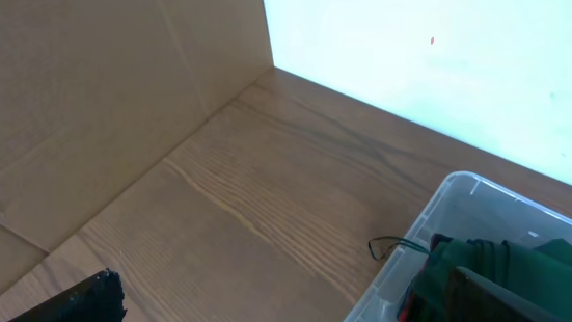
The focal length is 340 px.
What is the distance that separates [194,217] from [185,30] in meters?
0.323

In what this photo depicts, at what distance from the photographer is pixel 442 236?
1.255ft

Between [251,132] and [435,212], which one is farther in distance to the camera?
[251,132]

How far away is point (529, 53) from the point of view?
0.456 meters

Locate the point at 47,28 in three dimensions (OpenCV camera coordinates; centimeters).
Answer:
(-30.7, -17.0, 42.3)

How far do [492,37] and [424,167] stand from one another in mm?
218

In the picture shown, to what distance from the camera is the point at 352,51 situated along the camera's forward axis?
636 millimetres

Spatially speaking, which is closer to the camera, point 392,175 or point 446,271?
point 446,271

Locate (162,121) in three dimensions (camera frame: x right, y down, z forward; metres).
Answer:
(-0.231, -0.074, 0.623)

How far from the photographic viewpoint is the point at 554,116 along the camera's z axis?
48.7cm

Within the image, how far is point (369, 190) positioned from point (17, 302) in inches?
22.89

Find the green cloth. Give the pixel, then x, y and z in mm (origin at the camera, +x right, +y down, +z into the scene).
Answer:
(554, 256), at (263, 93, 333)

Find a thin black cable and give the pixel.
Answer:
(409, 244)

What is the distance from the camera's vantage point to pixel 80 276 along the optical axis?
20.26 inches

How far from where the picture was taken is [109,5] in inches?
18.50

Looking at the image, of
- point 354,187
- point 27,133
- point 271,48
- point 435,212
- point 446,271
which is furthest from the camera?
point 271,48

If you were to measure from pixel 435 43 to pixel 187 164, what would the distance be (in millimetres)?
474

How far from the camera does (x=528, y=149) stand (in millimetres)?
542

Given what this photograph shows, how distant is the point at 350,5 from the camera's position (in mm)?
578
